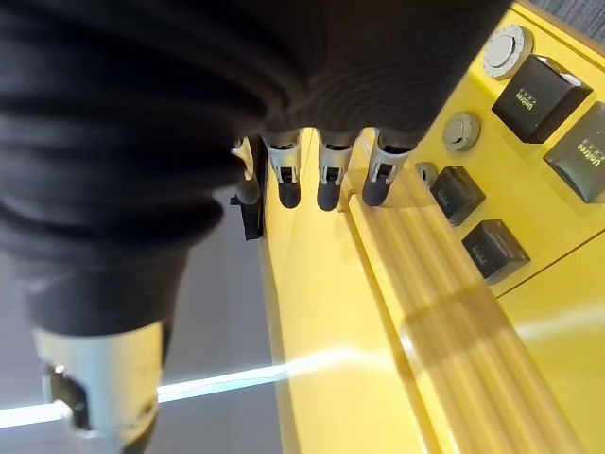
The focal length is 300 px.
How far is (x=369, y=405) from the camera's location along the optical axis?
0.160 m

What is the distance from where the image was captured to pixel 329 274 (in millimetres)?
213

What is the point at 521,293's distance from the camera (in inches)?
20.48

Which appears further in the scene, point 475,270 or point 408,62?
point 475,270

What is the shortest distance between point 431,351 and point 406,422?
1.24 inches

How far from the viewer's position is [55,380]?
75 millimetres

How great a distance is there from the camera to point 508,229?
0.539 meters

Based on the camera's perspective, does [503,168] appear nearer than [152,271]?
No

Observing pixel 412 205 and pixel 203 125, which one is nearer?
pixel 203 125

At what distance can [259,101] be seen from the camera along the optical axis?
69mm

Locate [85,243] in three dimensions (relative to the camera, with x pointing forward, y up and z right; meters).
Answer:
(0.061, 0.000, -0.041)

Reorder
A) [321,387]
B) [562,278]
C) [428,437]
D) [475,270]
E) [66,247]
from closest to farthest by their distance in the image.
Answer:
[66,247], [428,437], [475,270], [321,387], [562,278]

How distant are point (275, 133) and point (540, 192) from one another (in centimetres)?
56.9

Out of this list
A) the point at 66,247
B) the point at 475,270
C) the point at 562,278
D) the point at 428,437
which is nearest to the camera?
the point at 66,247

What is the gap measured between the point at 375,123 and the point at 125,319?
0.087 metres

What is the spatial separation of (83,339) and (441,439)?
12.5cm

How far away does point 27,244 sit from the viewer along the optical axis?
0.061 meters

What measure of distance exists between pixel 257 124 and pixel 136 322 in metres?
0.057

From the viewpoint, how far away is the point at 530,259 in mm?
506

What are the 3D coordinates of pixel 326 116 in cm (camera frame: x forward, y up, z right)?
(8.8, 3.7, 1.1)

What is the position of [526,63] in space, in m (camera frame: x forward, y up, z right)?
(0.453, 0.271, 0.364)

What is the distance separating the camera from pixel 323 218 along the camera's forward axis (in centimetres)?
20.6

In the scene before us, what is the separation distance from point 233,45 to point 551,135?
0.598 metres
